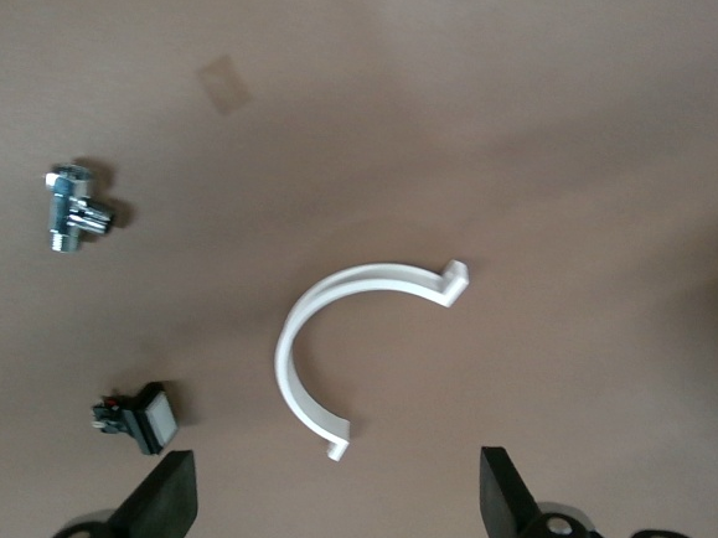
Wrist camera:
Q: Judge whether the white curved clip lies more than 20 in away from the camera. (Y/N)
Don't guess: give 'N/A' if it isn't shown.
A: N
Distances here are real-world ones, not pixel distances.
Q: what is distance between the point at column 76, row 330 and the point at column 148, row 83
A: 8 in
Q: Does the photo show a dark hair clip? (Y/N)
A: N
